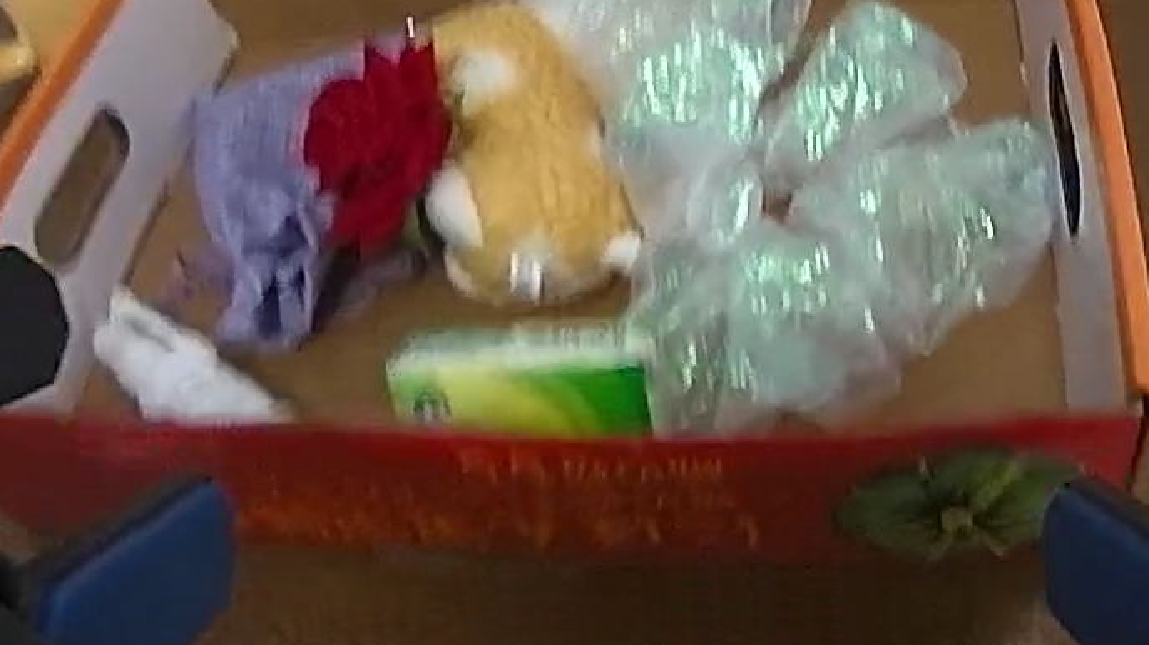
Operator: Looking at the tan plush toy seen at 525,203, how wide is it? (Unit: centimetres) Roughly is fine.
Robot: 5 centimetres.
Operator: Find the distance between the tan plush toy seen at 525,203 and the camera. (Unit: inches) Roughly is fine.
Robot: 13 inches.
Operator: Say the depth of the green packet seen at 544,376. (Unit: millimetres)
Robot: 295 millimetres.
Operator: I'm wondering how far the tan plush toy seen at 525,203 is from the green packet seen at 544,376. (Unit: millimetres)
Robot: 60 millimetres.
